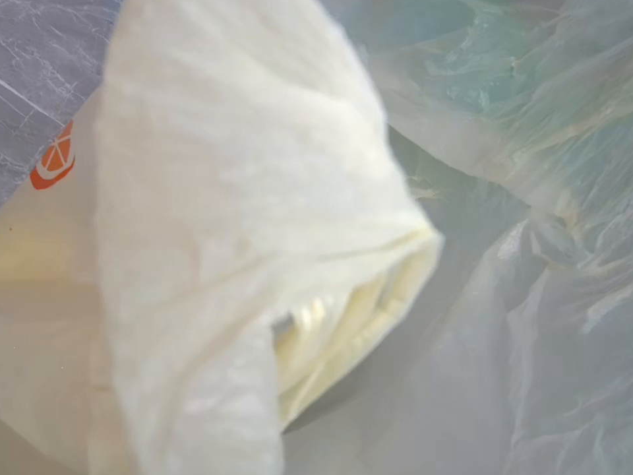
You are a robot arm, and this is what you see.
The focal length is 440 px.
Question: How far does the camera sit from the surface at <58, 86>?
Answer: Its depth is about 305mm.

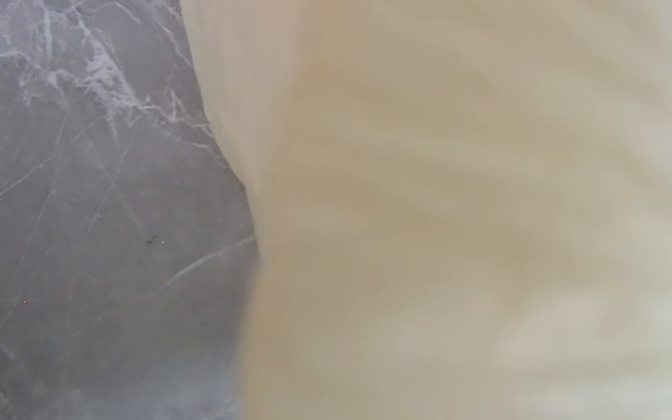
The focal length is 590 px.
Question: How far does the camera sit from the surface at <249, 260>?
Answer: Its depth is about 233mm.

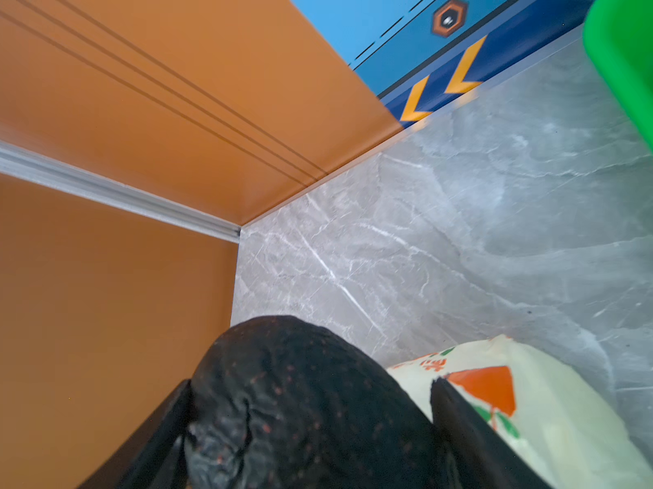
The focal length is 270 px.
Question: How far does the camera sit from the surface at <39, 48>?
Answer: Its depth is about 379mm.

